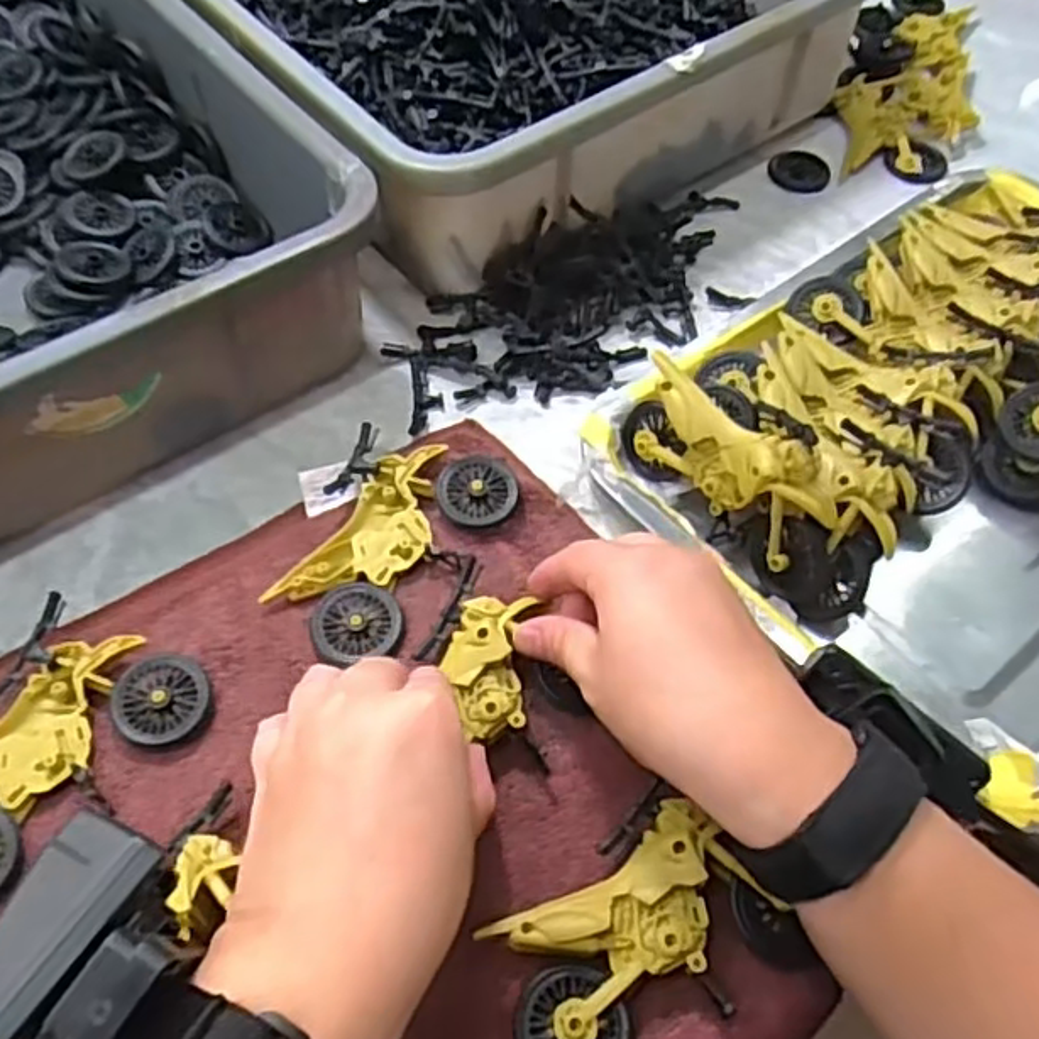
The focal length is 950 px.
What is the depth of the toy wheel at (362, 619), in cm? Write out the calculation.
Endpoints: (308, 624), (405, 624)
Physical size: about 4.2 cm
Size in pixels = 405 - 308 = 97 px
Depth = focal length * physical size / size in pixels = 950 * 4.2 / 97 = 41.1 cm
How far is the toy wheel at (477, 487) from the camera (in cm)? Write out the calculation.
Endpoints: (435, 492), (520, 492)
Physical size: about 3.9 cm
Size in pixels = 520 - 435 = 85 px
Depth = focal length * physical size / size in pixels = 950 * 3.9 / 85 = 43.6 cm
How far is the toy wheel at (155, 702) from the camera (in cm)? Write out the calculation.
Endpoints: (109, 702), (213, 702)
Physical size: about 4.1 cm
Size in pixels = 213 - 109 = 104 px
Depth = focal length * physical size / size in pixels = 950 * 4.1 / 104 = 37.5 cm
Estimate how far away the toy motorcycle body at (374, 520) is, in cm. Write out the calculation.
Endpoints: (441, 443), (301, 601)
Physical size: about 9.4 cm
Size in pixels = sqrt((441 - 301)^2 + (601 - 443)^2) = 211 px
Depth = focal length * physical size / size in pixels = 950 * 9.4 / 211 = 42.3 cm
